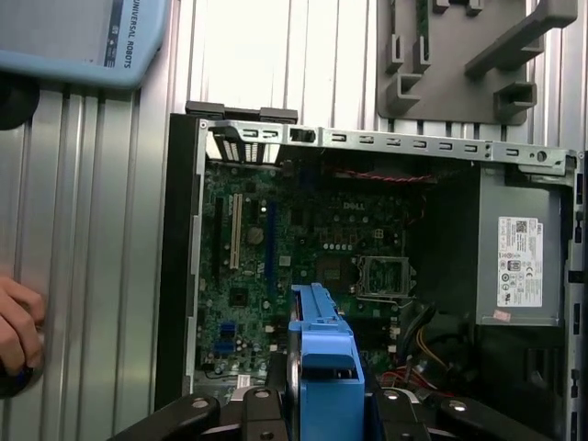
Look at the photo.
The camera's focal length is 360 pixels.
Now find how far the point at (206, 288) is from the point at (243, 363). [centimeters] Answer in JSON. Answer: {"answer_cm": 9.8}
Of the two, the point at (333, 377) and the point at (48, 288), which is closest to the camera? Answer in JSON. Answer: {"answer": "point at (333, 377)"}
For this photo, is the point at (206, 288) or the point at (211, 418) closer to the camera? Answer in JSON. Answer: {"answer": "point at (211, 418)"}
